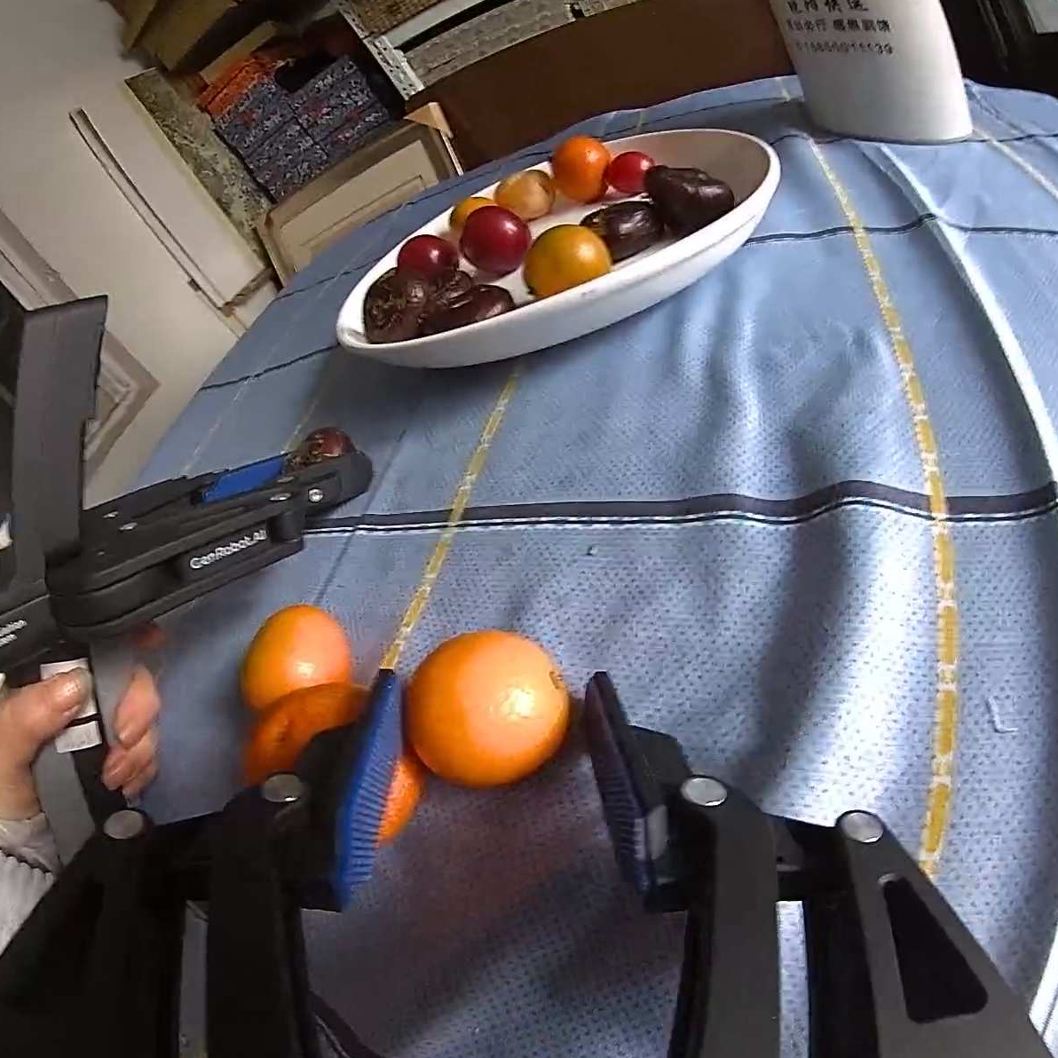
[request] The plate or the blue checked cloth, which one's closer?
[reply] the blue checked cloth
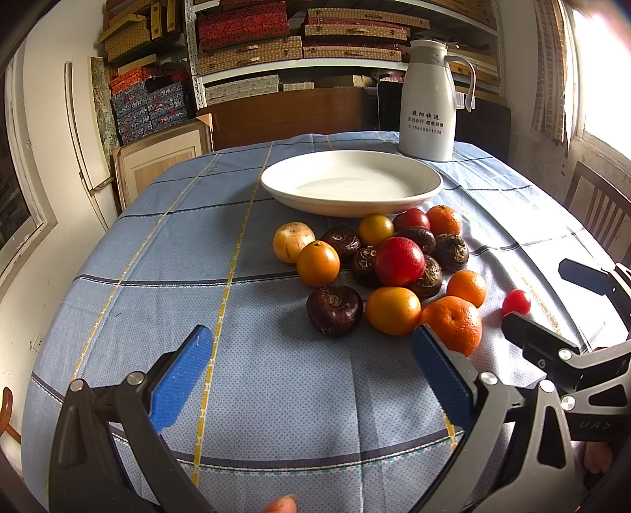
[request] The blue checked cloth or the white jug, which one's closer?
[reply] the blue checked cloth
